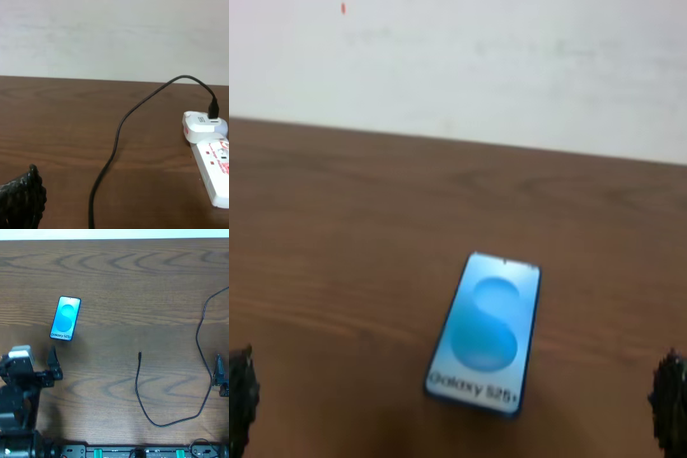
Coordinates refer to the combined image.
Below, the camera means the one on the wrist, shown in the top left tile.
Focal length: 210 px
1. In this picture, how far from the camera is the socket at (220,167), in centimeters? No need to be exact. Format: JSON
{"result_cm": 27}
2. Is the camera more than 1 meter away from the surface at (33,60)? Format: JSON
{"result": false}
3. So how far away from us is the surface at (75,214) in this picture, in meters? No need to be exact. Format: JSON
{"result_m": 0.26}
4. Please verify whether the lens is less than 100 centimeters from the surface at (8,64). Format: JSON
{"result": true}
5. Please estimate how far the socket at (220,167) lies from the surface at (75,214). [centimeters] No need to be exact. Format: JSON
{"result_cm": 20}
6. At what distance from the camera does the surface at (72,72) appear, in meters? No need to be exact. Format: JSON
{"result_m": 0.61}
